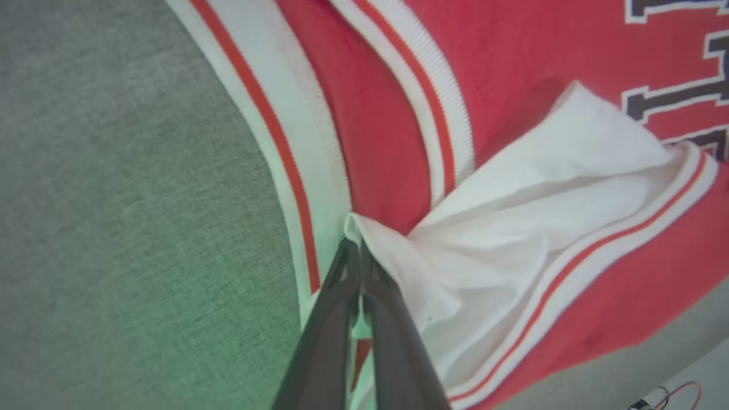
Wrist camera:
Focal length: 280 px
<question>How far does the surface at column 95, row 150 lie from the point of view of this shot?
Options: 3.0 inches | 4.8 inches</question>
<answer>3.0 inches</answer>
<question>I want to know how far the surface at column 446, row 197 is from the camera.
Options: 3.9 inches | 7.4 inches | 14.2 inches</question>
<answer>3.9 inches</answer>
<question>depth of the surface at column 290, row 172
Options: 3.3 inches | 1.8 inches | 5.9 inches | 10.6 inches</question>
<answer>3.3 inches</answer>
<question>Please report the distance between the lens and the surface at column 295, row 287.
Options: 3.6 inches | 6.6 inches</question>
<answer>3.6 inches</answer>
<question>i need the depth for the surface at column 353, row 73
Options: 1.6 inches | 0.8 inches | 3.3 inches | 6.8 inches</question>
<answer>3.3 inches</answer>
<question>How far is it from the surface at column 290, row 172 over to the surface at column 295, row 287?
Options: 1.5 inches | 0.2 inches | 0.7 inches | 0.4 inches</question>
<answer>1.5 inches</answer>
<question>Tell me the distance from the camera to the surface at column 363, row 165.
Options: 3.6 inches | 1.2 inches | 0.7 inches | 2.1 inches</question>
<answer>3.6 inches</answer>
